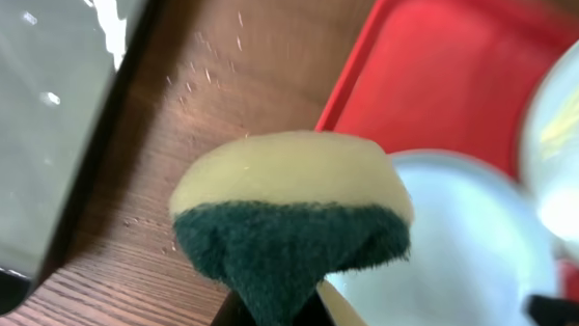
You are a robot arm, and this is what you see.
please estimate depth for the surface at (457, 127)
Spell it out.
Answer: Twenty-four centimetres.
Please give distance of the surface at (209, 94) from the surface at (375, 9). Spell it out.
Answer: Thirteen centimetres.
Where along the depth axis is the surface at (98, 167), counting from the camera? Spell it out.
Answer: Twenty-two centimetres.
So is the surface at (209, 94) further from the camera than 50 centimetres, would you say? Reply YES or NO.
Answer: NO.
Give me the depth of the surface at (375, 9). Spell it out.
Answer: Twenty-three centimetres.
